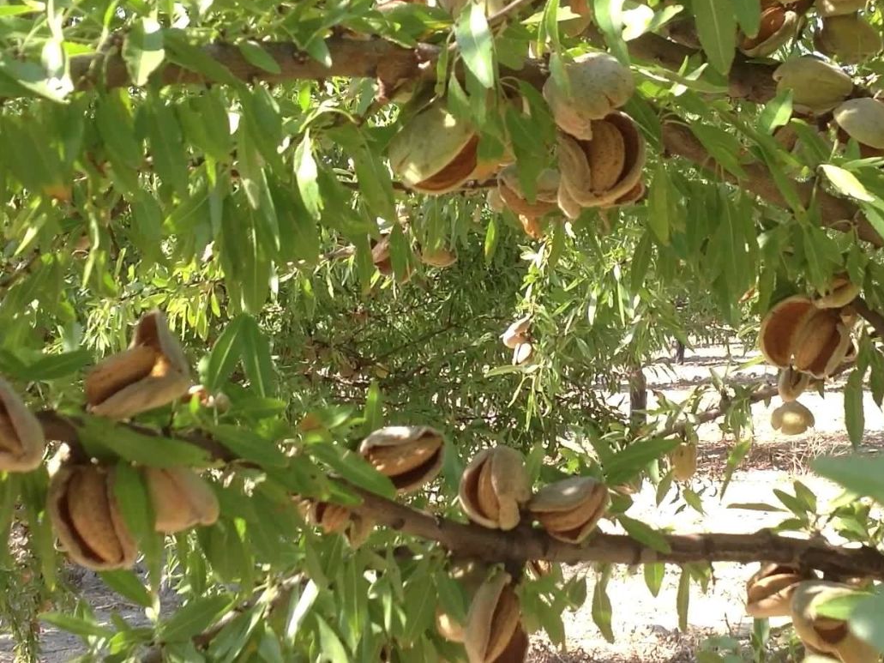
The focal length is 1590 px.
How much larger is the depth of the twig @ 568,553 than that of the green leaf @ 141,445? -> By about 14.4 cm.
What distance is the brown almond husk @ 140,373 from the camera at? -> It's roughly 59.0 cm from the lens.
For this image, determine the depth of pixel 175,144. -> That's 60.2 cm.
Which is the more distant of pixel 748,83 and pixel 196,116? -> Pixel 748,83 is the more distant one.
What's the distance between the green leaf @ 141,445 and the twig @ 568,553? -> Best guess: 22.4 cm.
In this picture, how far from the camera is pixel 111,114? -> Pixel 111,114 sits about 59.3 cm away.
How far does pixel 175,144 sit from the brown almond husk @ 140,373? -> It's about 8.7 cm.
